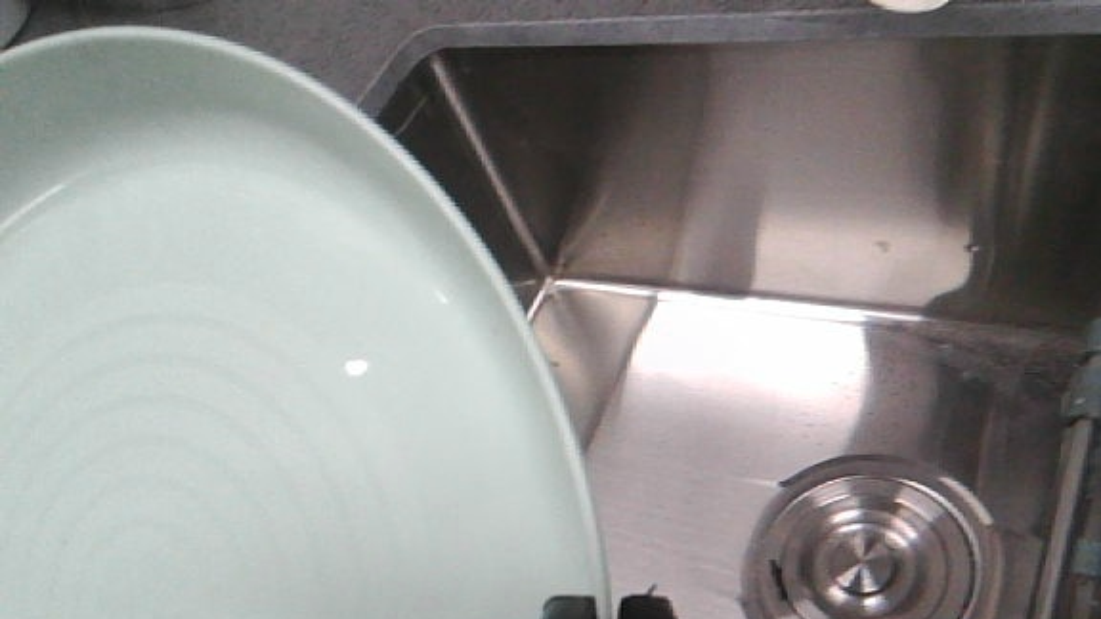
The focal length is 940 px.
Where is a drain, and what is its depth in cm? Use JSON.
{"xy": [872, 574], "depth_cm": 51.2}
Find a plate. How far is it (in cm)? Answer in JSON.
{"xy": [295, 505], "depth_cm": 17.2}
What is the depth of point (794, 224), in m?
0.574
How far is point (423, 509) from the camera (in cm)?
16.5
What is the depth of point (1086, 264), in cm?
50.4
